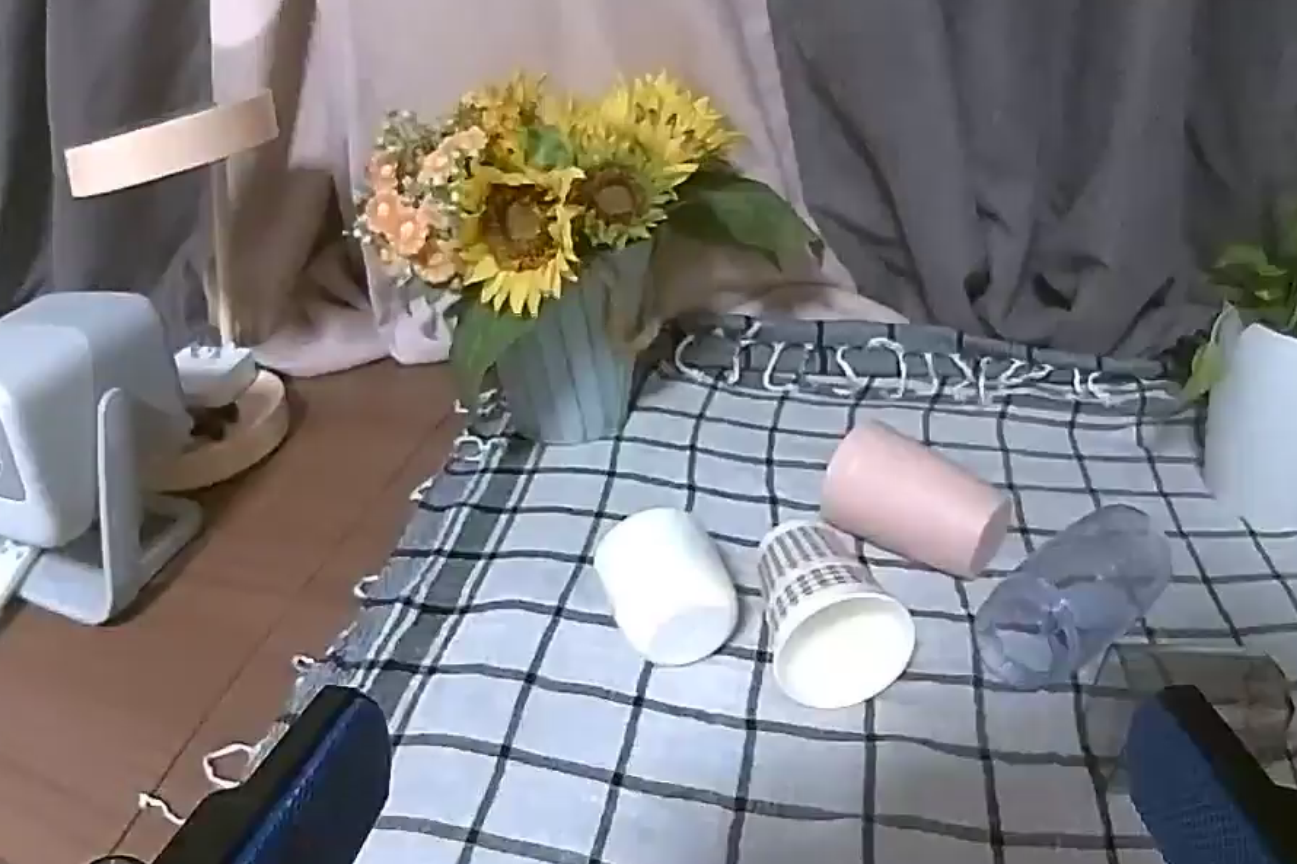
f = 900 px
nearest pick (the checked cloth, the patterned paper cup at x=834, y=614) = The checked cloth
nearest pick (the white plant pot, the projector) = The projector
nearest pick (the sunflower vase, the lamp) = The sunflower vase
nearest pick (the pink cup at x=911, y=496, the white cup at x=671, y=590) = The white cup
